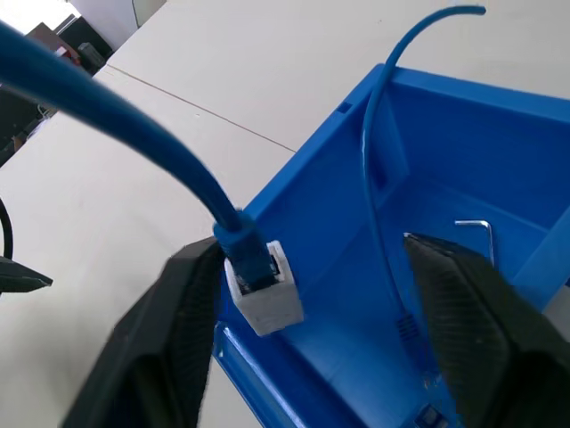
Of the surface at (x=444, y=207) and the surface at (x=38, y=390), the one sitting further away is the surface at (x=38, y=390).
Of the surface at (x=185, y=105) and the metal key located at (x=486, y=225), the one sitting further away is the surface at (x=185, y=105).
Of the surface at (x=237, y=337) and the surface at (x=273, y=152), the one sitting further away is the surface at (x=273, y=152).
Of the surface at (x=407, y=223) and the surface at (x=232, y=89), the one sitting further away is the surface at (x=232, y=89).
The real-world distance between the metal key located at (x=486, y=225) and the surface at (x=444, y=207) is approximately 2.4 centimetres.
